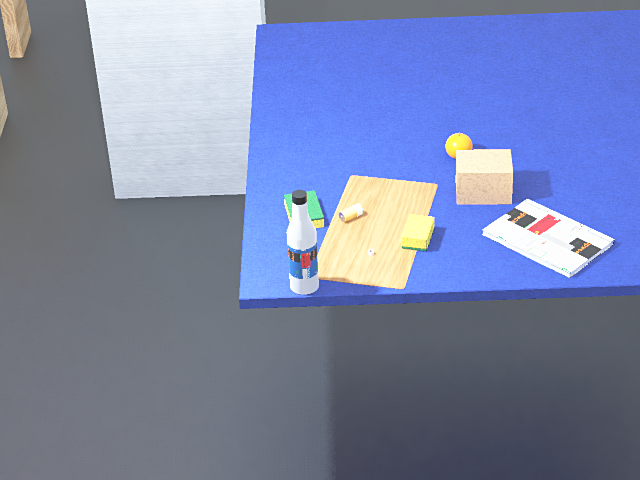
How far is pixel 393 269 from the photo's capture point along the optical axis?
9.851 feet

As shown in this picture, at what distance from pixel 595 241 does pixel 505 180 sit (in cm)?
24.8

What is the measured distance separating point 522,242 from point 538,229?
0.198 feet

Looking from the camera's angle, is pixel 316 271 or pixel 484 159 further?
pixel 484 159

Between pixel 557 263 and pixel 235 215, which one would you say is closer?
pixel 557 263

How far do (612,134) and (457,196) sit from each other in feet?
1.566

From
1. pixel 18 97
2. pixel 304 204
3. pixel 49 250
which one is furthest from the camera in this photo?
pixel 18 97

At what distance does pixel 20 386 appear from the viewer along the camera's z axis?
3854 millimetres

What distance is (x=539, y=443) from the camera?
141.71 inches

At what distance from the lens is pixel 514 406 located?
371.3cm

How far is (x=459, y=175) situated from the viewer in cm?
314.3

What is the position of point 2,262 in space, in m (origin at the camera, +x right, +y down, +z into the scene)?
(-0.962, 0.068, 4.316)

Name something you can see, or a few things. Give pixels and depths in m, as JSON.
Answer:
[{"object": "bottle", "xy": [302, 247], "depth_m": 2.875}, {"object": "book", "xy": [548, 238], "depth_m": 3.050}]

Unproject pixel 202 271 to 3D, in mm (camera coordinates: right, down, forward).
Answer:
(-350, 94, 4240)

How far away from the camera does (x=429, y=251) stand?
10.010ft

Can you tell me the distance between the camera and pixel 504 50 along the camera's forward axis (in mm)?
3757

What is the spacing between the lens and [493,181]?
314.8 centimetres

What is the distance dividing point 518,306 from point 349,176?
3.143 feet
